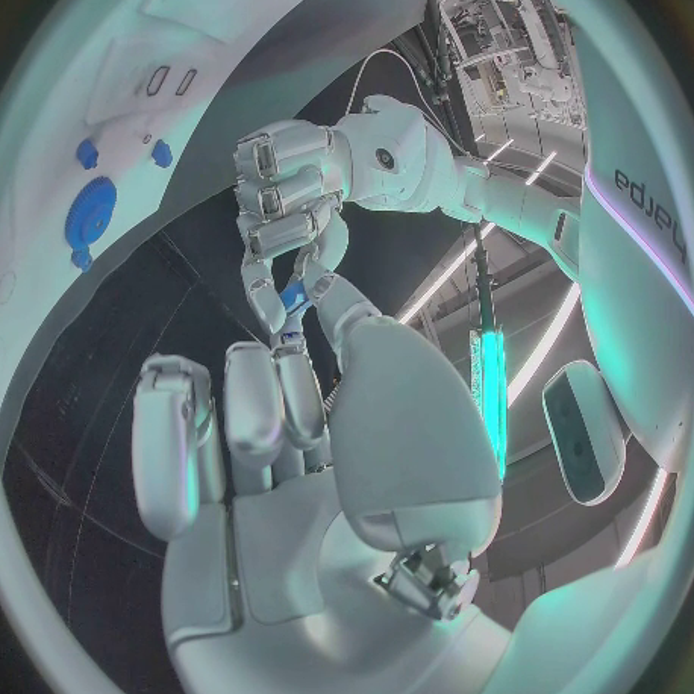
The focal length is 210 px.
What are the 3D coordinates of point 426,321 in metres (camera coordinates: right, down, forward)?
(1.197, -0.302, 2.946)

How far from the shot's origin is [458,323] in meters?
2.857

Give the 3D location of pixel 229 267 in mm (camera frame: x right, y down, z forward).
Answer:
(-513, -282, 783)

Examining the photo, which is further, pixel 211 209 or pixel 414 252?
pixel 414 252

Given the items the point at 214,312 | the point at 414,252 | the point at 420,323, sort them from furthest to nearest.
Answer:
the point at 420,323 → the point at 414,252 → the point at 214,312

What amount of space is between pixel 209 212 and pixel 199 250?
0.136 m

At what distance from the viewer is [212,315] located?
2.511 feet

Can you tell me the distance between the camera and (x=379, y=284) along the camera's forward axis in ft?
3.935

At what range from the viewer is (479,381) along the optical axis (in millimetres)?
545

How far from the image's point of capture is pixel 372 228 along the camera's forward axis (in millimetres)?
1014

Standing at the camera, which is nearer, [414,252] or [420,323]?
[414,252]

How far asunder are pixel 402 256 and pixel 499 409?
0.901 meters

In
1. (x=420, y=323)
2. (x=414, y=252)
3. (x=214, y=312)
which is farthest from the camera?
(x=420, y=323)

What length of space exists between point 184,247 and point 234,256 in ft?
0.740

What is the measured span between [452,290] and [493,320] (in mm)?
2955

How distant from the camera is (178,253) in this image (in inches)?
25.01

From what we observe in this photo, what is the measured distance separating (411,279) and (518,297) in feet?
7.786

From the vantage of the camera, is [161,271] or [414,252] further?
[414,252]

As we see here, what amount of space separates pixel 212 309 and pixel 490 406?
107.2cm

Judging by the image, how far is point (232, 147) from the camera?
1.001ft

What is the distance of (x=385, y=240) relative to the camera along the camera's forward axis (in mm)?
1076

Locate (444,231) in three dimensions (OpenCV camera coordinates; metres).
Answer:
(0.660, -0.622, 1.208)

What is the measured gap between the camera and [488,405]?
0.512 metres
